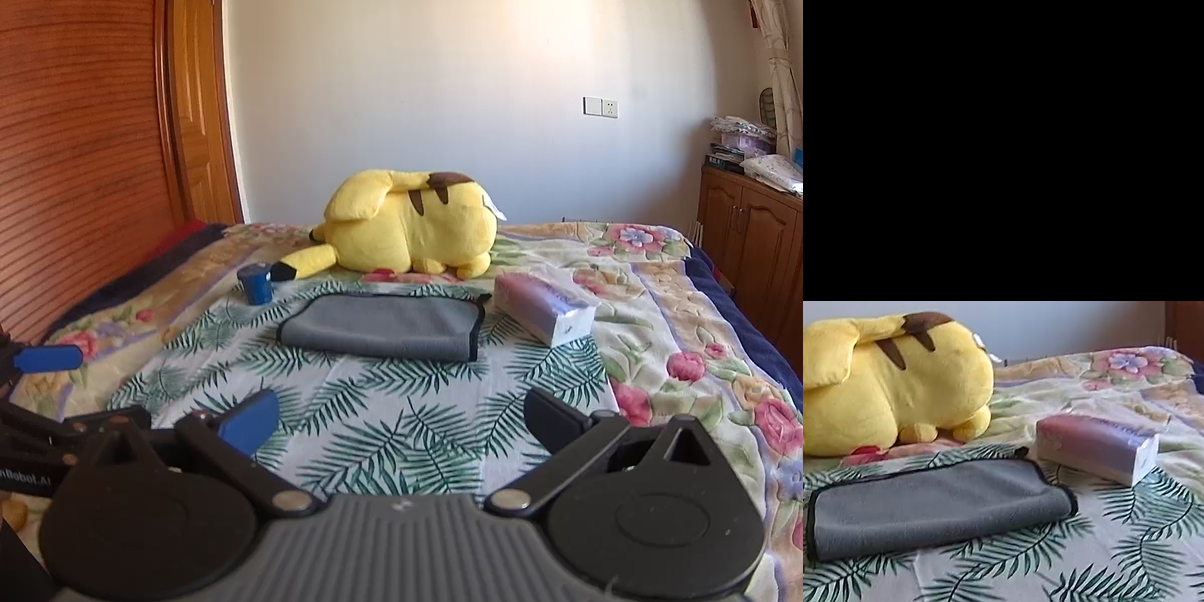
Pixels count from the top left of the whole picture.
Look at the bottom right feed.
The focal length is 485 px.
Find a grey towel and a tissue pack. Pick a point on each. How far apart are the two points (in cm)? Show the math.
Grey towel: pixel (935, 513), depth ≈ 52.4 cm
Tissue pack: pixel (1097, 447), depth ≈ 58.0 cm
Difference in the image plane ≈ 22.0 cm
Depth difference = 58.0 - 52.4 = 5.6 cm
Straight-line distance = sqrt(difference in the image plane^2 + depth difference^2) = sqrt(22.0^2 + 5.6^2) = 22.7 cm
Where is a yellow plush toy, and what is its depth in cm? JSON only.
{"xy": [880, 384], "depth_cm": 74.8}
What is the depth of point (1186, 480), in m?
0.604
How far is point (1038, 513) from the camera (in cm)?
49.9
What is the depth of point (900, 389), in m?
0.756
